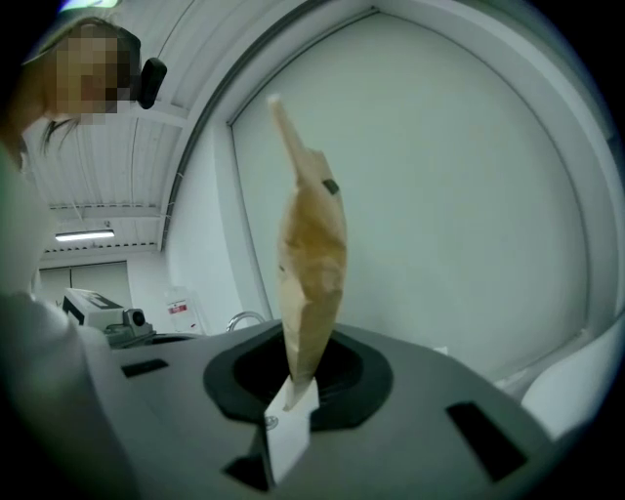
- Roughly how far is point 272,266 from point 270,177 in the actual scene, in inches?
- The actual distance between point 272,266 and point 270,177 is close to 18.4 inches.
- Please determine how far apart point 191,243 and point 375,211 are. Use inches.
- A straight line from point 191,243 to point 375,211 would be 55.6 inches long.
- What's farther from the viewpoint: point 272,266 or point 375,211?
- Between point 272,266 and point 375,211, the object deeper in the scene is point 272,266.
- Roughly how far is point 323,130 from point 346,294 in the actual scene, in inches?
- As the crow flies, point 323,130 to point 346,294 is 27.0 inches.
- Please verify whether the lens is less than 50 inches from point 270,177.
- Yes
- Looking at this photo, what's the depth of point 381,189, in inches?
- The scene depth at point 381,189 is 17.4 inches.
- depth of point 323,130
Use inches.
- Measured from the camera, point 323,130 is 21.2 inches away.
